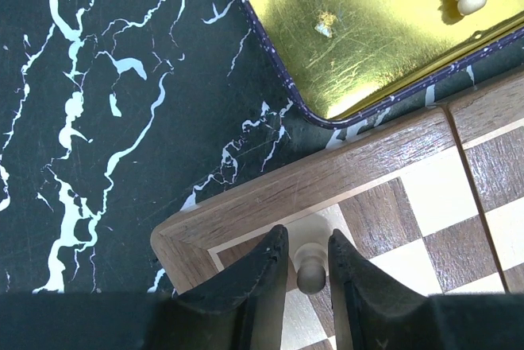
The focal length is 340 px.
Which way to the board near column 478, row 195 from the tool tip, left or right?
Right!

Tell me whether the jaws would still fall short of the gold tin near column 359, row 47 once pushed 20 cm along their axis. Answer yes or no.
No

Is the gold tin near column 359, row 47 sitting left or right of the fingertips?
Right for the gold tin near column 359, row 47.

